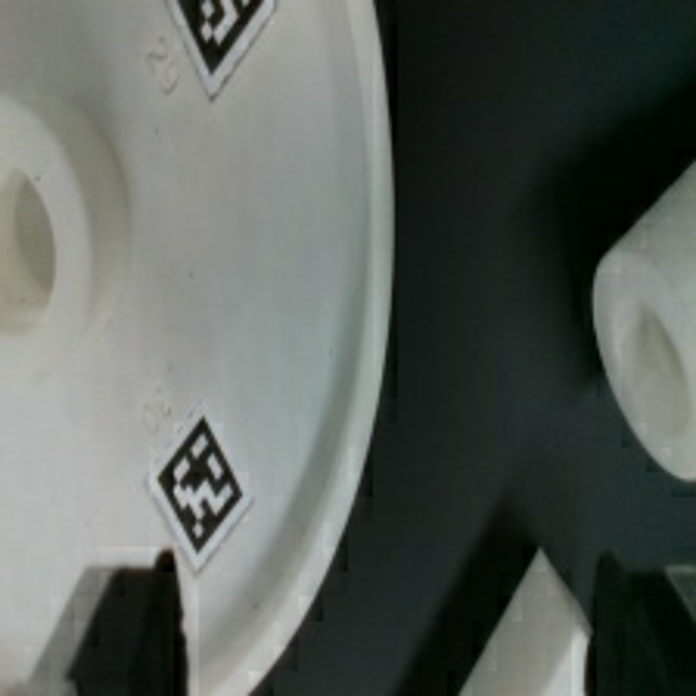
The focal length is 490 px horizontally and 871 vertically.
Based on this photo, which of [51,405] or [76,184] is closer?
[76,184]

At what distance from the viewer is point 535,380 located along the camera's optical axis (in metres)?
0.170

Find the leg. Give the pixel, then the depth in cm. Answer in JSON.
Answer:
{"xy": [535, 638], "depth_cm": 16.2}

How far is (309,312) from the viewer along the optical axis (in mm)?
156

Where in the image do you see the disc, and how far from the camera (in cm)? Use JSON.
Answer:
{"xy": [219, 343], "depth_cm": 15.7}

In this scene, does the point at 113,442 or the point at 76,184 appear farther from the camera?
the point at 113,442

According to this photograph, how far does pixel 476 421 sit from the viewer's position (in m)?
0.171

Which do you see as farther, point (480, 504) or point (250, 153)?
point (480, 504)

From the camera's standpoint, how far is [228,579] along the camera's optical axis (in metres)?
0.169

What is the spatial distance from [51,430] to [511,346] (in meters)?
0.152

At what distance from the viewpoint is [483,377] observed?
0.169 meters

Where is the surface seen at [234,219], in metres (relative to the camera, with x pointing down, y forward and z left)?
(-0.021, 0.152, 0.037)

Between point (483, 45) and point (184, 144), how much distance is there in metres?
0.094

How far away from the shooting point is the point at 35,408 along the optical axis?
157mm

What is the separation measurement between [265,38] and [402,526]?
102 millimetres

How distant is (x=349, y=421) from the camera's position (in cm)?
16.2

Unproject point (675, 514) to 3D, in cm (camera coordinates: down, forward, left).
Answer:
(3.6, 18.1, -11.9)

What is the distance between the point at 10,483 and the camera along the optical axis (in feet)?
0.523

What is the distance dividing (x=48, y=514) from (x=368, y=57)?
0.132 m
